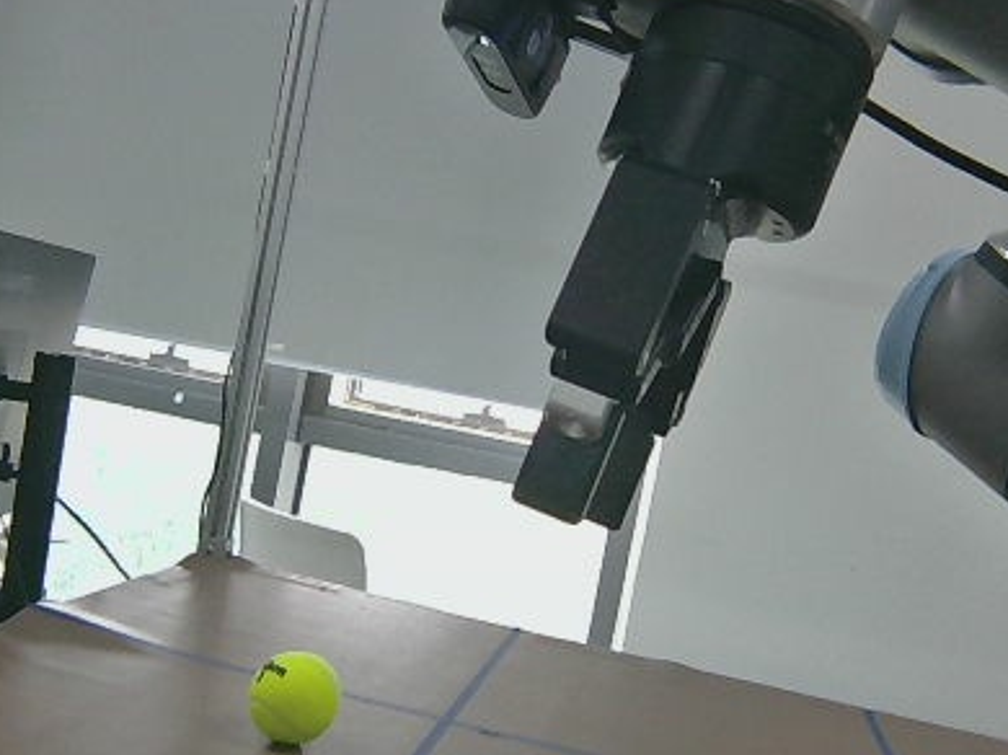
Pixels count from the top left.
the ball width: 6.6 centimeters
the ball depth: 88.1 centimeters
